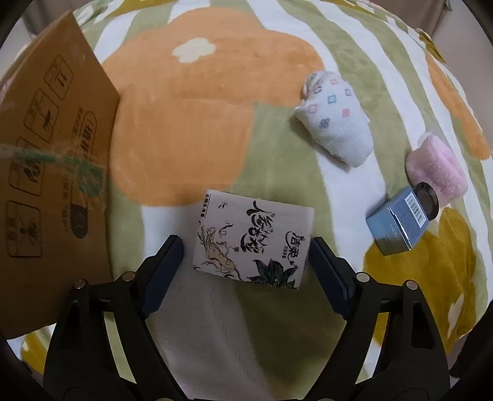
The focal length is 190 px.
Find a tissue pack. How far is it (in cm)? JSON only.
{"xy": [251, 241], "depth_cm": 9.8}
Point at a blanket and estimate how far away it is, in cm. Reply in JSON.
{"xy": [191, 130], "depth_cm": 12.8}
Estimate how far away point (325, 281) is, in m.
0.08
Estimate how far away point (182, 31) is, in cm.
16.8
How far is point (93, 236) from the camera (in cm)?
8.4
